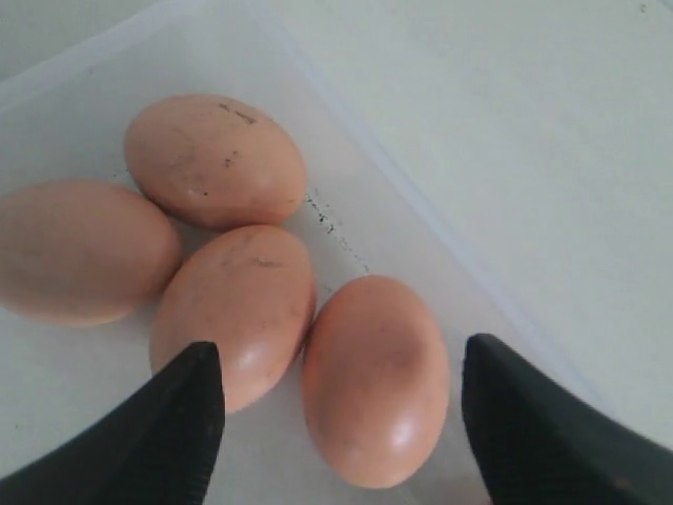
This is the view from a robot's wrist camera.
pre-approach TCP alignment for the brown egg at pixel (374, 378): right by 0.9 centimeters, down by 1.0 centimeters
measured depth of the brown egg at pixel (374, 378): 13.7 centimeters
